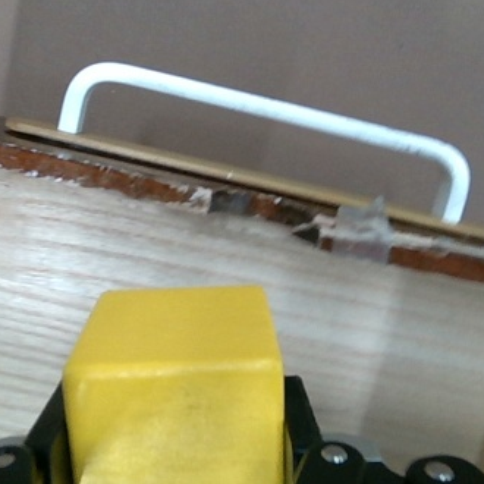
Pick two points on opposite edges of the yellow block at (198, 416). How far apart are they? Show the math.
True span ≈ 4.9 cm
Edges: (67, 421), (284, 414)
Span in the image = √((284 − 67)² + (421 − 414)²) = 217 px
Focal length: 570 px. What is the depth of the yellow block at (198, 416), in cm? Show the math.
Depth = focal length × true span ÷ span in the image = 570 × 4.9 ÷ 217 = 12.9 cm
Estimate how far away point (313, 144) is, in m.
0.372
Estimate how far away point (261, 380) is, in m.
0.126
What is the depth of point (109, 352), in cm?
13.4
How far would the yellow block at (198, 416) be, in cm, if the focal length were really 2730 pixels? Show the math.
Depth = focal length × true span ÷ span in the image = 2730 × 4.9 ÷ 217 = 61.6 cm
